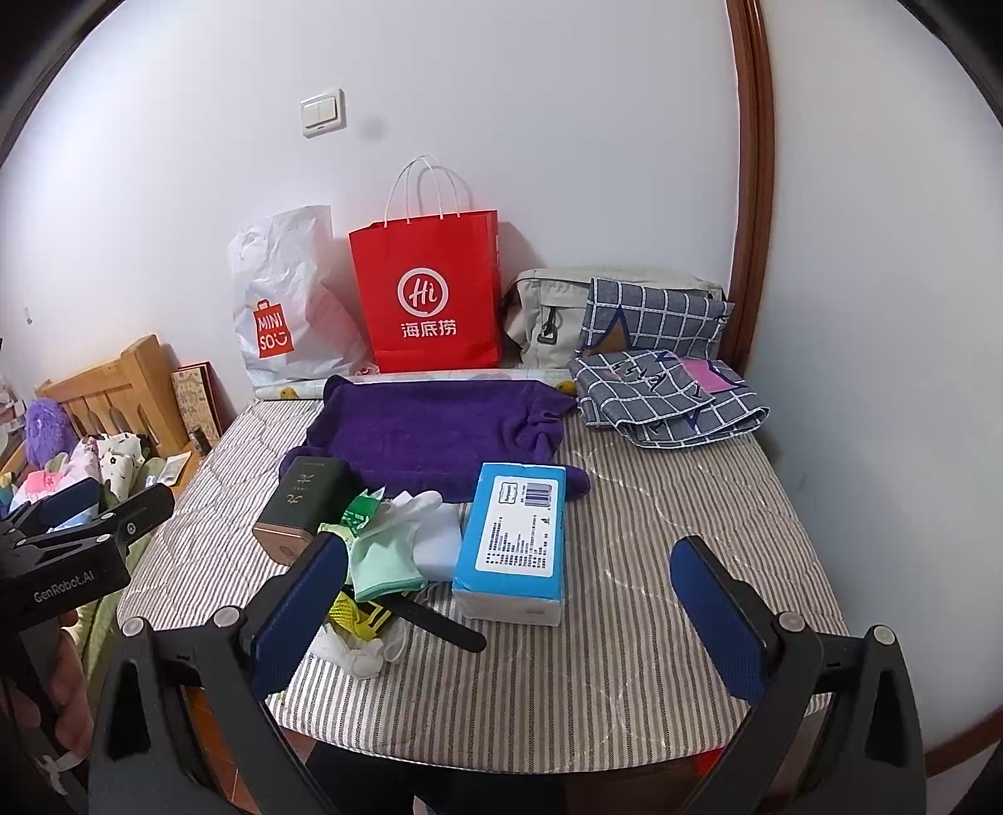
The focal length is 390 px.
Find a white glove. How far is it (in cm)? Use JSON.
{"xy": [411, 505], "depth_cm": 34.3}
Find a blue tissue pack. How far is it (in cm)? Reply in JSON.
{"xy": [511, 543], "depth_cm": 32.6}
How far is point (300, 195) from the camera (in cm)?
57.8
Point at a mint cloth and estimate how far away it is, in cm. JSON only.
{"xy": [383, 558], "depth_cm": 31.2}
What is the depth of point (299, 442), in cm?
54.6
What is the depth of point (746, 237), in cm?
58.0
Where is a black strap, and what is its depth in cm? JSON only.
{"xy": [439, 624], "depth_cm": 31.7}
